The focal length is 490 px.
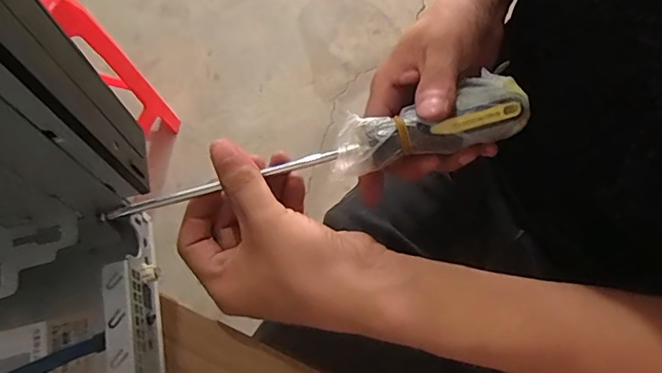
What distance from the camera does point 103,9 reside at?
1.225 metres

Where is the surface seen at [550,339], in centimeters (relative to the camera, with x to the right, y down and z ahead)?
(11.9, 8.3, 26.2)

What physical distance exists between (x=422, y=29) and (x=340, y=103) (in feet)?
3.081

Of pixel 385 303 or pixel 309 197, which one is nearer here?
pixel 385 303

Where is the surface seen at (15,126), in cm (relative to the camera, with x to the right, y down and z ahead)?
(-12.8, -2.5, 20.9)

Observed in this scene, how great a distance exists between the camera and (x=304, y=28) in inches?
50.78

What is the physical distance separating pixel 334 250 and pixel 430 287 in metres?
0.058

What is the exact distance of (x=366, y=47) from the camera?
1279mm

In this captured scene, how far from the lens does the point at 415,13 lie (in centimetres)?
133.1

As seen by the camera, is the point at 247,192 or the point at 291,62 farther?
the point at 291,62

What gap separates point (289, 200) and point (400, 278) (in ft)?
0.282

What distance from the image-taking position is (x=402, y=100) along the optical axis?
316 millimetres

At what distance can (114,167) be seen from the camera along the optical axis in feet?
0.836

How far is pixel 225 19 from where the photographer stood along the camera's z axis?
1289 millimetres

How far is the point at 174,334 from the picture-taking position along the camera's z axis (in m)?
0.298

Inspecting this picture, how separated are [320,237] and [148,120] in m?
0.927

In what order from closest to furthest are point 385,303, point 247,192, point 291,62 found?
point 385,303, point 247,192, point 291,62

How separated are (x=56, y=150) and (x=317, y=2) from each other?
1.197 m

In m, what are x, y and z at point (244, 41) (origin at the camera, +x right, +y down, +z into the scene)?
(-0.217, -0.370, 1.261)

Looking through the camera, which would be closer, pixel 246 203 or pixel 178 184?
pixel 246 203

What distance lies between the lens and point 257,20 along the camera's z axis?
1.284 meters

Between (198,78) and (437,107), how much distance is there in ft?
3.522

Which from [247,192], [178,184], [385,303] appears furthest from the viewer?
[178,184]
